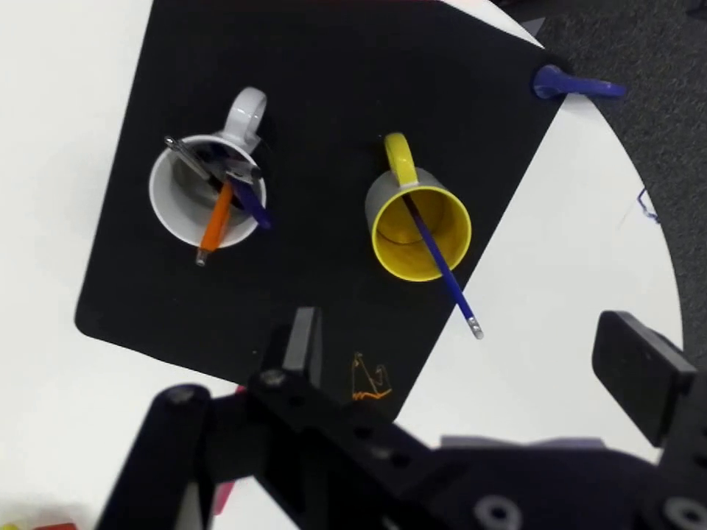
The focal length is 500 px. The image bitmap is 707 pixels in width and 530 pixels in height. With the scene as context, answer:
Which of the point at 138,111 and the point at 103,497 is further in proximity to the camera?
the point at 103,497

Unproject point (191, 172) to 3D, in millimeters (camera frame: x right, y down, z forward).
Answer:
(-149, -85, 466)

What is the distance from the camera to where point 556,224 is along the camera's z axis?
51.8cm

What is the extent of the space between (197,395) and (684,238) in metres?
1.536

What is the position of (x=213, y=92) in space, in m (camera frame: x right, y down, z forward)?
(-0.126, -0.156, 0.456)

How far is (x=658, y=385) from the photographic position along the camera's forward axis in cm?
12.9

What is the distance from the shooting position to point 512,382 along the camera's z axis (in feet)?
1.924

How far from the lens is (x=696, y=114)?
47.89 inches

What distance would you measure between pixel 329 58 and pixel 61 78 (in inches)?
9.30

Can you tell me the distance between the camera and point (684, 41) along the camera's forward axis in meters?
1.153

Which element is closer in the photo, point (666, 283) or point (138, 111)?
point (138, 111)

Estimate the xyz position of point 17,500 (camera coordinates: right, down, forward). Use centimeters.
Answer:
(-40.3, 28.3, 60.8)

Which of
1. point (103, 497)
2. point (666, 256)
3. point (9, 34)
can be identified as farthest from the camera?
point (103, 497)

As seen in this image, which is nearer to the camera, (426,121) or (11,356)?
(426,121)

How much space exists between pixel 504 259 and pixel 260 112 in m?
0.286

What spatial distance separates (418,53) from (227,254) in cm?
26.5

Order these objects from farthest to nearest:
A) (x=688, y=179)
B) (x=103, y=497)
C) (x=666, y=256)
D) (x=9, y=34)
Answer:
(x=688, y=179), (x=103, y=497), (x=666, y=256), (x=9, y=34)

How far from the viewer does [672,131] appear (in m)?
1.231

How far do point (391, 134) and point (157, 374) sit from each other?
0.362 meters

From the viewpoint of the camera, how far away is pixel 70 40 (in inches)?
17.13

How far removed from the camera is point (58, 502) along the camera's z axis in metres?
0.613

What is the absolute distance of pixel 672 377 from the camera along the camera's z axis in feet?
0.402

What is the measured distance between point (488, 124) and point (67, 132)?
0.390 meters
